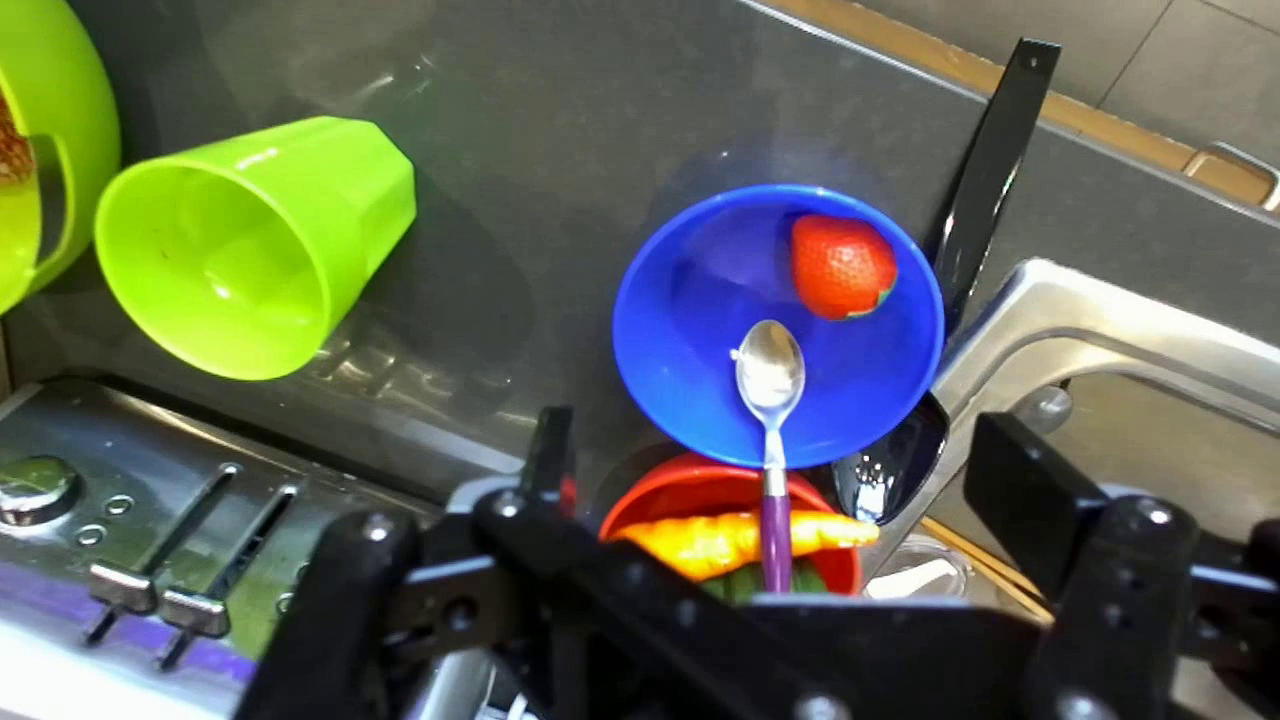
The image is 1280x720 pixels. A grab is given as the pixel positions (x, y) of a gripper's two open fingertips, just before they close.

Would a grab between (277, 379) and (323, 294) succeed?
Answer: No

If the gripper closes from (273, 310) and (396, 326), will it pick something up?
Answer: No

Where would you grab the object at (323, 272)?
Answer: [[245, 109], [376, 326]]

